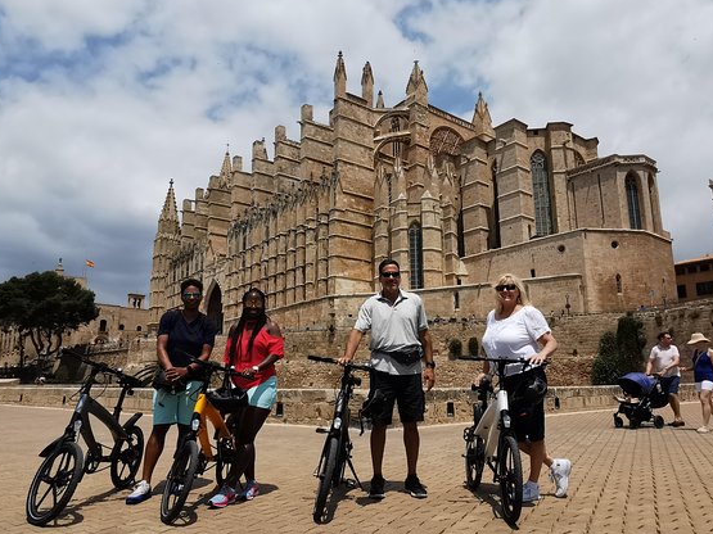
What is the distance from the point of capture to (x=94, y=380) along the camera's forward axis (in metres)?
4.41

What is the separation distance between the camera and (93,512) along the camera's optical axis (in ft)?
12.7

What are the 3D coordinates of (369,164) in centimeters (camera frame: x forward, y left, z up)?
(4032, -106, 835)

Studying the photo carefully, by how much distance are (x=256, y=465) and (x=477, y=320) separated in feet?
79.0

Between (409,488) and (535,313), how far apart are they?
1829mm

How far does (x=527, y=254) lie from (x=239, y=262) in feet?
93.9

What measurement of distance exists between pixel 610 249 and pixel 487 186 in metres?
10.7

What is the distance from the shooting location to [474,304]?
30.5 metres

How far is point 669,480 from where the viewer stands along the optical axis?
4.49 m

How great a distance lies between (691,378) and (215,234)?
47.2 m

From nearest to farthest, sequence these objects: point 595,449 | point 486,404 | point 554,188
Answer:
point 486,404 < point 595,449 < point 554,188

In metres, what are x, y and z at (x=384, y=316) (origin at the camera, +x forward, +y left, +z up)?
(4.40, -0.25, -0.44)

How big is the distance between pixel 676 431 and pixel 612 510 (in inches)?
235

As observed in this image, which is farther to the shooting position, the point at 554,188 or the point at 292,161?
the point at 292,161

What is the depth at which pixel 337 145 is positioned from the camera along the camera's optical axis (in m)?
38.7

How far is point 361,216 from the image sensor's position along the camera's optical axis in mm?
38855

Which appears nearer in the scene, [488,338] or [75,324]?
[488,338]

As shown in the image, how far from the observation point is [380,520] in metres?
3.51

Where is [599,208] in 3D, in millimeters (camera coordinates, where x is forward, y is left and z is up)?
(31883, -15872, 3830)

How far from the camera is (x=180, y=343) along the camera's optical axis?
4574 mm

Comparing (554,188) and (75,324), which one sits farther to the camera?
(75,324)

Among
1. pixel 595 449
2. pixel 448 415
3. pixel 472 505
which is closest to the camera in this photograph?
pixel 472 505

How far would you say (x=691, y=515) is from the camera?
339 cm
